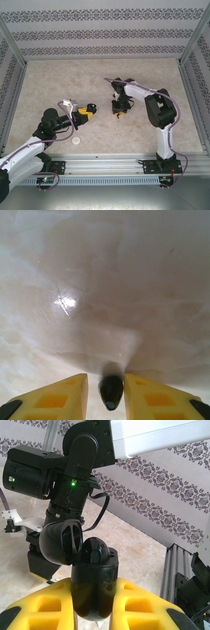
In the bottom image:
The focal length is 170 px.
I need the length of the black charging case at [94, 588]. Answer in meters. No need to be exact. Based on the photo, the length of the black charging case at [94, 588] is estimated at 0.04 metres.
Ignore everything else; how wide is the black charging case at [94, 588]? Answer in meters. No need to be exact. The real-world width of the black charging case at [94, 588] is close to 0.02 metres.
